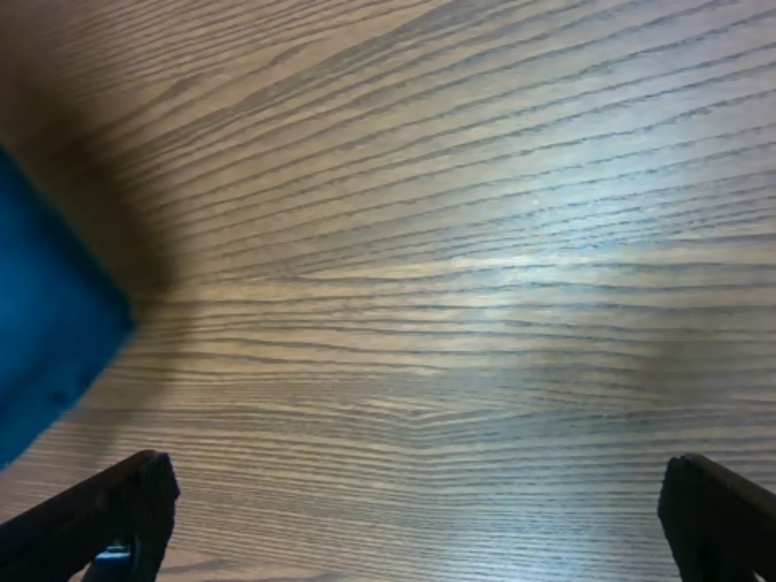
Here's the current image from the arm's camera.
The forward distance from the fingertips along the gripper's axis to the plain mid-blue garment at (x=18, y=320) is 5.5 inches.
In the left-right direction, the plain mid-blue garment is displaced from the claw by 7.3 inches to the left.
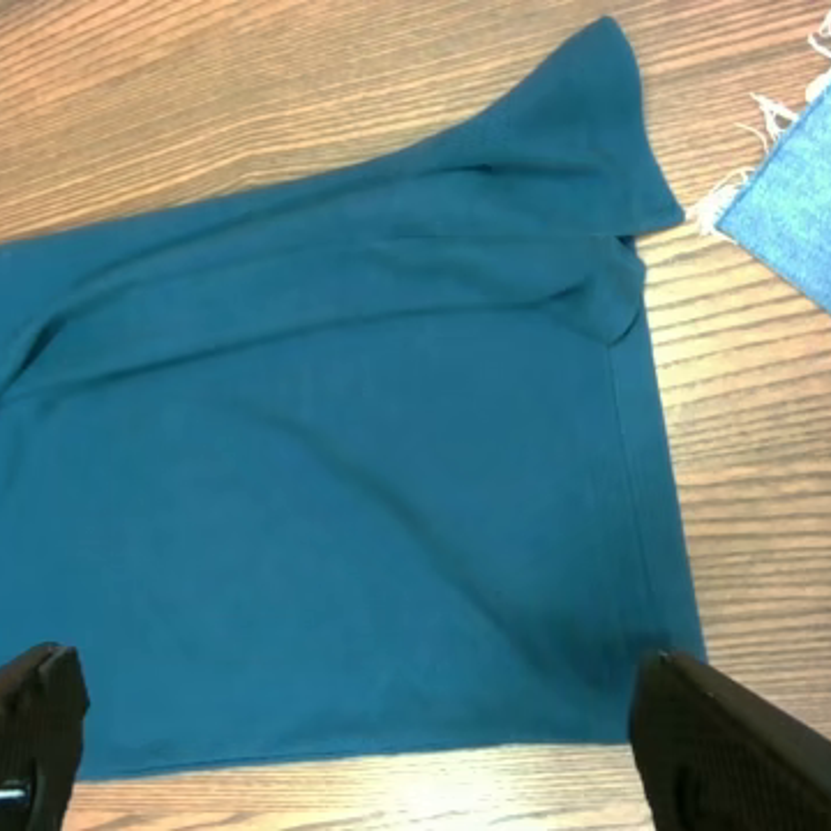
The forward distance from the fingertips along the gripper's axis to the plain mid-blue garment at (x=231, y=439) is 12.9 inches.
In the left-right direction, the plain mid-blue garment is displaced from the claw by 3.0 inches to the left.
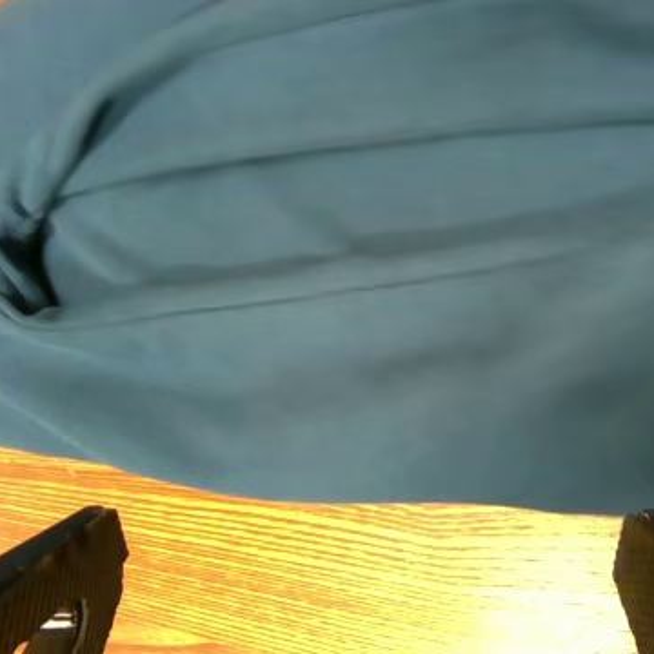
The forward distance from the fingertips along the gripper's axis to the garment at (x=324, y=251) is 6.8 inches.
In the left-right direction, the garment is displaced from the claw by 0.8 inches to the left.
